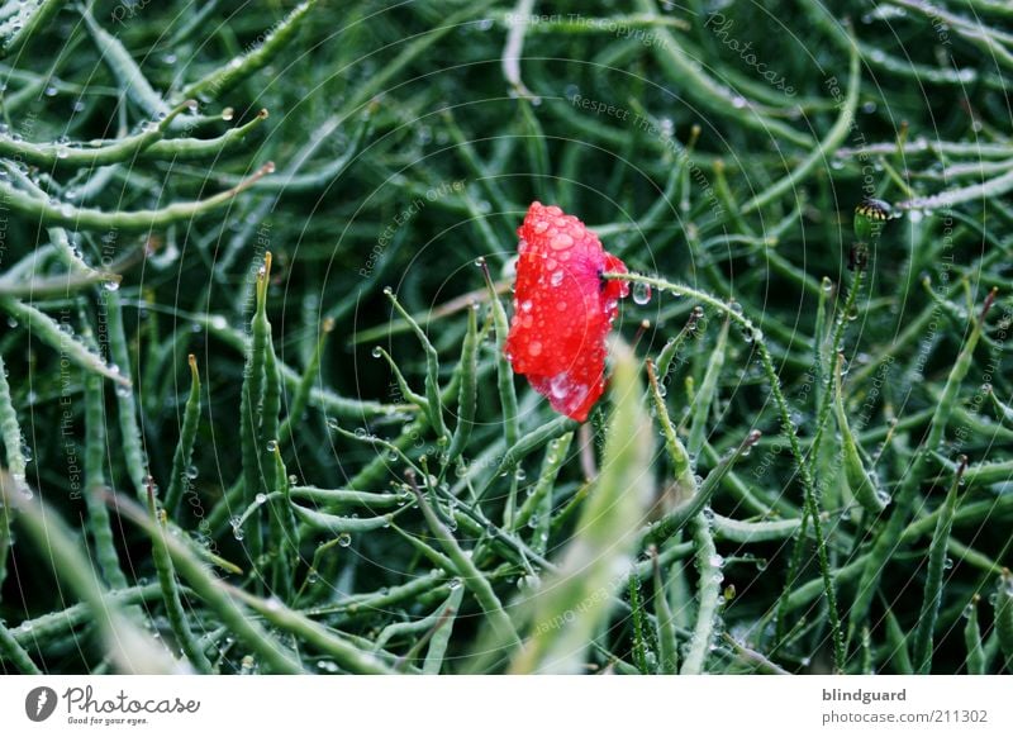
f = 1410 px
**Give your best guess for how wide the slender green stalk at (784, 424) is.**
around 0.1in

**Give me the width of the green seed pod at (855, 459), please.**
around 0.2in

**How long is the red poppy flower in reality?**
around 2.3in

